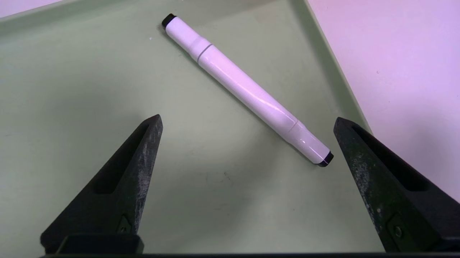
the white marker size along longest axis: 15.0 cm
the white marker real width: 1.6 cm
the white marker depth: 15.8 cm
